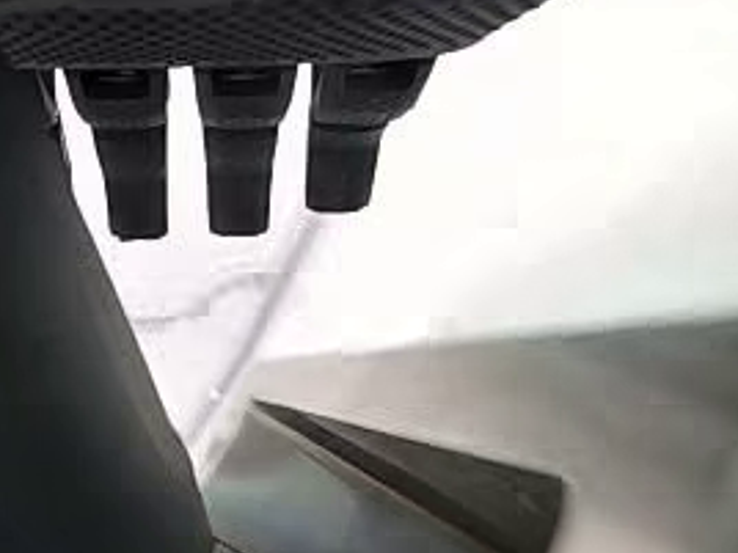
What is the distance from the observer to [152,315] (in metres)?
0.54

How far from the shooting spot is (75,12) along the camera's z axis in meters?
0.06

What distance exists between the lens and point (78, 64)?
7.7 centimetres

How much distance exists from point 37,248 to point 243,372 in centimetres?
43.3

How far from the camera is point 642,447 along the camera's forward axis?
97 millimetres

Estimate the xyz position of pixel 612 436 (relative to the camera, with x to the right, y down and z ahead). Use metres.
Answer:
(0.023, 0.016, 0.088)

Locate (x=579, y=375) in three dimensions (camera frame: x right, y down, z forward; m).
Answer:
(0.021, 0.010, 0.092)

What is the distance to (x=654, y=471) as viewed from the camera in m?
0.10

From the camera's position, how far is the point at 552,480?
8.7 centimetres

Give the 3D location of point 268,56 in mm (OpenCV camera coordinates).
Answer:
(-10, -21, 79)

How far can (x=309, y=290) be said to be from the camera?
0.48 m

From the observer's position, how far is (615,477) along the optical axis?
0.294 feet

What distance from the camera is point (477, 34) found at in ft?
0.26
